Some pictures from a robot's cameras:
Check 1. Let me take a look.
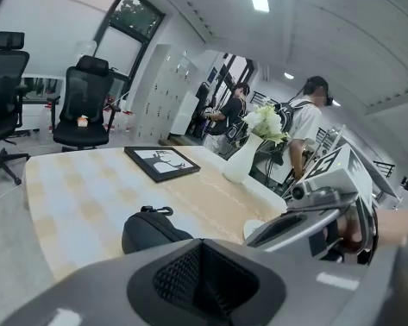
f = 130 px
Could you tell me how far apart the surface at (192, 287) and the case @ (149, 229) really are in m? 0.068m
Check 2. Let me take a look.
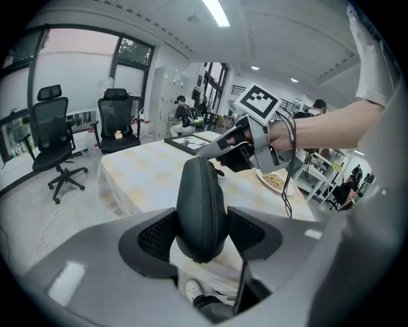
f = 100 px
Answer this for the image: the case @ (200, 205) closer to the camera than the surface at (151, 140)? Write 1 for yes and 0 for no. 1
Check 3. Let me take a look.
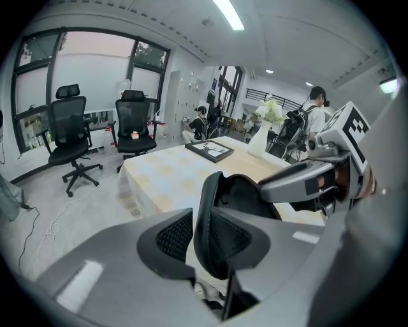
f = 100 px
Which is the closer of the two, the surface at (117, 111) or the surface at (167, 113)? The surface at (117, 111)
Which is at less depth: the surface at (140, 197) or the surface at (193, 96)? The surface at (140, 197)
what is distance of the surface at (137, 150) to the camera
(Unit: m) 1.046m
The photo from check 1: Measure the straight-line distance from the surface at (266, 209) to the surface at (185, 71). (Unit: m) 2.864m
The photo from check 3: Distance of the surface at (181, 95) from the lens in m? 2.059m
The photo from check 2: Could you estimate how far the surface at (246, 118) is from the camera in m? 0.140m
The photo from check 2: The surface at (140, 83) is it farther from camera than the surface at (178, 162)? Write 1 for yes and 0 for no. 1
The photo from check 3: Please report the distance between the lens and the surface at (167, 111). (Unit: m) 2.293m
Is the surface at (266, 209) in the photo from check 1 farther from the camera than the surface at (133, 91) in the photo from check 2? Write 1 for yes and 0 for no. 0
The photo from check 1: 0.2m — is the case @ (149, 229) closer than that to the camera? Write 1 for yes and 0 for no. 1
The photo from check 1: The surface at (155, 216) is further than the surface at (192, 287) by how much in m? 0.057m
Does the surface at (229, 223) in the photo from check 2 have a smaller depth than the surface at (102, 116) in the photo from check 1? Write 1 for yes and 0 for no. 1
